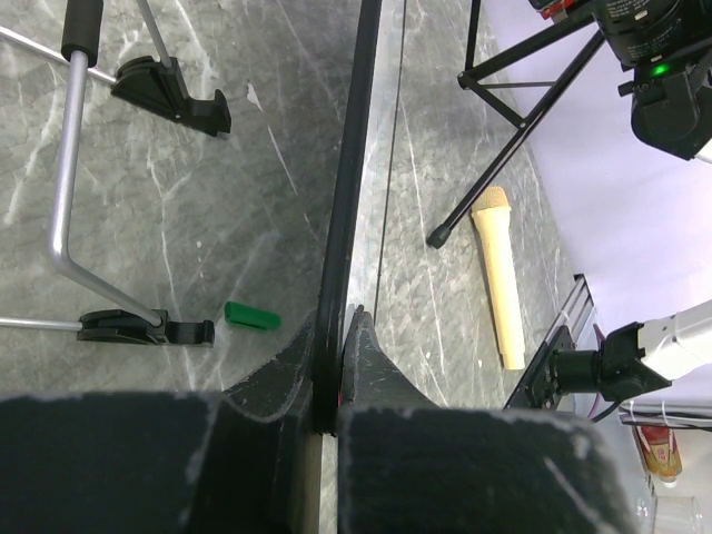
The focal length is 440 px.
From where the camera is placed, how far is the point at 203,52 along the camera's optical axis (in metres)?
0.320

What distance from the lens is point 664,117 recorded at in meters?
0.348

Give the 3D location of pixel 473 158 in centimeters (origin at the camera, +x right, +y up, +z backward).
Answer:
(16.8, 15.7, -61.4)

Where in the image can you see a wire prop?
(67, 167)

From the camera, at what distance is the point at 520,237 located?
684 millimetres

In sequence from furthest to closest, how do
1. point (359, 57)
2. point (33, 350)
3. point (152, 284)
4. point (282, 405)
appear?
point (152, 284)
point (33, 350)
point (359, 57)
point (282, 405)

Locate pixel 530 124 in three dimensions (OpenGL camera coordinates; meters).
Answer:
(0.188, 0.156, -0.462)

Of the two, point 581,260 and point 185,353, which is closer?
point 185,353

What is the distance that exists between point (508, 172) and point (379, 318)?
1.384 feet

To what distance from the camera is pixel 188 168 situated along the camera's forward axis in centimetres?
29.5

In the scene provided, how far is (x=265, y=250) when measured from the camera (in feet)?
1.081

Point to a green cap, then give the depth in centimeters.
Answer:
(251, 316), 30.4 centimeters

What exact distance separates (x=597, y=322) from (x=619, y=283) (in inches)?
3.84

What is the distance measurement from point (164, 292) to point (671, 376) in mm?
590

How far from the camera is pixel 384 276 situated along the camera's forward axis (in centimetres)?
42.4

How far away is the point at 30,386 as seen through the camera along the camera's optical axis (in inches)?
8.44

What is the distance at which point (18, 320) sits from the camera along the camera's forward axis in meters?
0.213

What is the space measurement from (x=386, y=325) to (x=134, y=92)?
0.902 ft

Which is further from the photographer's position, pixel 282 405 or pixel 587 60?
pixel 587 60
